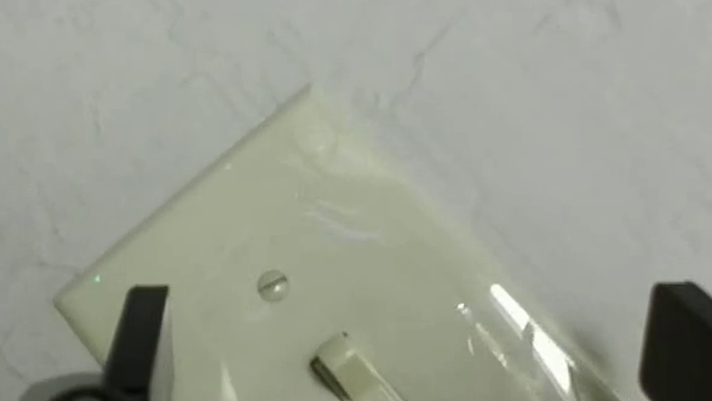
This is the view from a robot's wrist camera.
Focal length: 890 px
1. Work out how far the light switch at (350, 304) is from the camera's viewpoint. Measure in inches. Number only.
7.6
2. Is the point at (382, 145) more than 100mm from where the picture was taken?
yes
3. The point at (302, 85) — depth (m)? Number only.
0.209
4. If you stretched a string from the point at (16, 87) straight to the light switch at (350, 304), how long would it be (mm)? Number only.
97
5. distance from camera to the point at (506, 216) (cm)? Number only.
20.0
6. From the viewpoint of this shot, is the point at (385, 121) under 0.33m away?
yes
